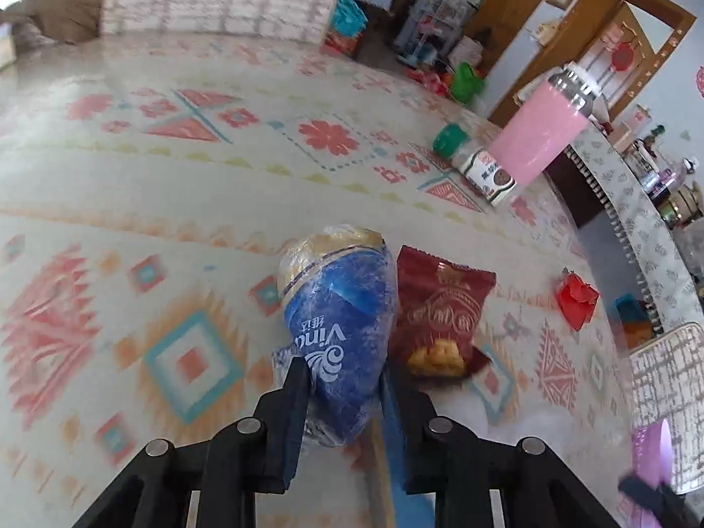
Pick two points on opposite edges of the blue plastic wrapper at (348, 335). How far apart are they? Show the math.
True size ≈ 4.0 cm
Opposite edges: (289, 333), (389, 338)
Size in pixels = sqrt((389 - 289)^2 + (338 - 333)^2) = 100 px
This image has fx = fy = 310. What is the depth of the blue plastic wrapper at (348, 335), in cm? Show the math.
Depth = focal length * true size / size in pixels = 310 * 4.0 / 100 = 12.4 cm
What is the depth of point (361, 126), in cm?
28.4
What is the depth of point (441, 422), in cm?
7.8
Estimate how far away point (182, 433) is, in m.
0.117
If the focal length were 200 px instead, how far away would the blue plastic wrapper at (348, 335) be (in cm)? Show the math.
Depth = focal length * true size / size in pixels = 200 * 4.0 / 100 = 8.0 cm
